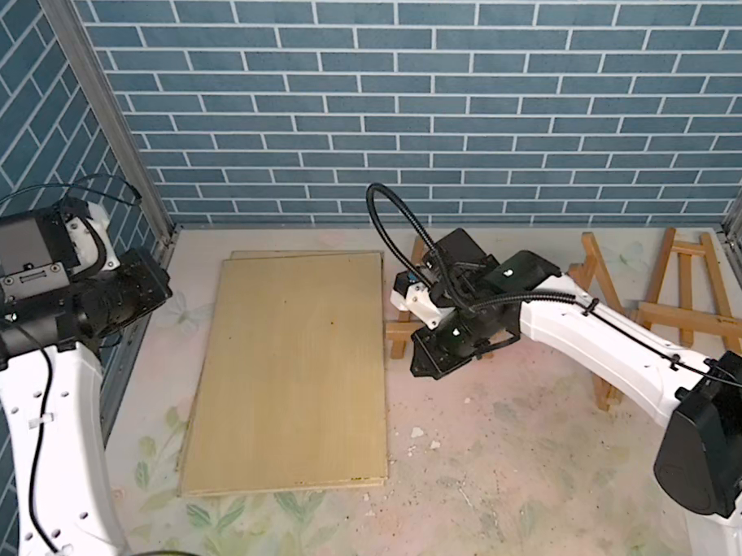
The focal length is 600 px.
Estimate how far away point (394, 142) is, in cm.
110.8
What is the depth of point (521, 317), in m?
0.624
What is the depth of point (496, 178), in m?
1.178
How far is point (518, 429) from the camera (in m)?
0.957
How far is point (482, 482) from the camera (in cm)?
90.0
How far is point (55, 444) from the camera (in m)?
0.428
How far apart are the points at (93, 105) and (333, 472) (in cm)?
73.3
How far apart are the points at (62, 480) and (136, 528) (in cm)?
51.3
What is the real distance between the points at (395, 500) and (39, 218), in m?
0.594
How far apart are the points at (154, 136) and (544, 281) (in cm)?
83.3
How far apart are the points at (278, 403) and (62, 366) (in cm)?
52.0
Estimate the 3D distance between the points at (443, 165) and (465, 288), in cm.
52.7
